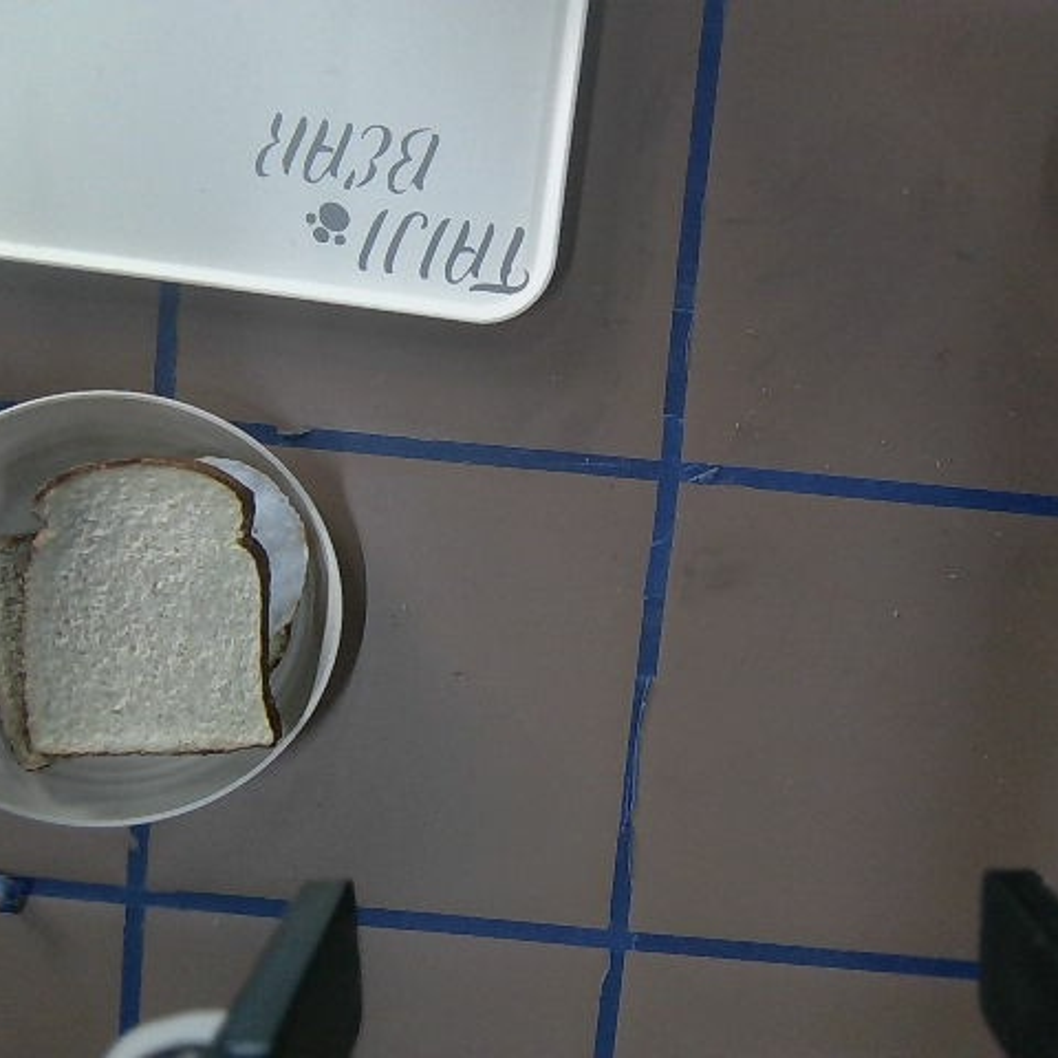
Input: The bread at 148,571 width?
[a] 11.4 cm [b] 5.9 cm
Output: [a] 11.4 cm
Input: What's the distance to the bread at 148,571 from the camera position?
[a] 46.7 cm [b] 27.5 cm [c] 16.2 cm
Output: [a] 46.7 cm
